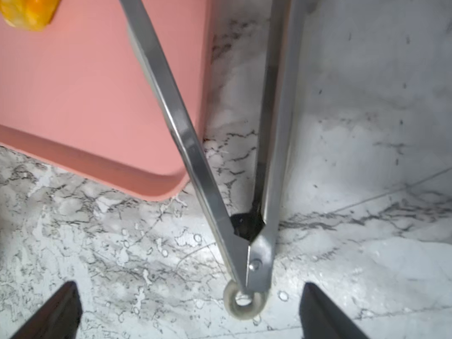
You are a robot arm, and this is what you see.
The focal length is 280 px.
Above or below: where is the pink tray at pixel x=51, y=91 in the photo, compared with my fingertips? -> Above
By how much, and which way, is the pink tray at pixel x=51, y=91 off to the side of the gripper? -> Left 10.4 cm
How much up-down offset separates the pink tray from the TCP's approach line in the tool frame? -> Up 2.1 cm
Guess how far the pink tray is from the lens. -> Roughly 21.4 cm
